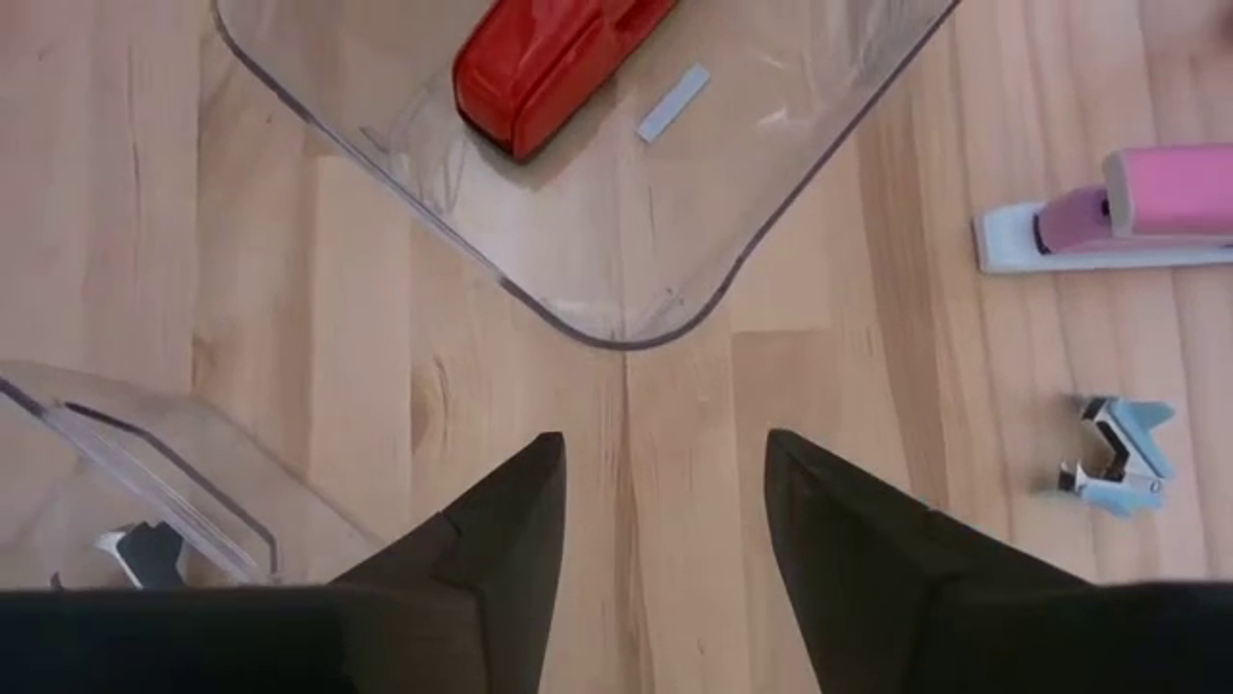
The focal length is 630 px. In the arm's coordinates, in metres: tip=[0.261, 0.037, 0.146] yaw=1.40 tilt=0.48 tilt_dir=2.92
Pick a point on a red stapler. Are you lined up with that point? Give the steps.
Red stapler: pixel (546, 49)
Where the gripper would land: (626, 441)
Error right in the image ≈ -0.032 m
Error up in the image ≈ 0.144 m
Image right, in the arm's axes = (cos(yaw), sin(yaw)) = (cos(1.40), sin(1.40)) = (0.170, 0.985)
Image up, in the arm's axes = (-sin(yaw), cos(yaw)) = (-0.985, 0.170)
Move = error right · image right + error up · image up = -0.032 · (0.170, 0.985) + 0.144 · (-0.985, 0.170) = (-0.147, -0.007) m
Goal = tip + move = (0.261, 0.037) + (-0.147, -0.007) = (0.114, 0.030) m
Length of the move = √((-0.147)² + (-0.007)²) = 0.147 m
Lined up (within 0.02 m)? 0.147 ≥ 0.02, so no
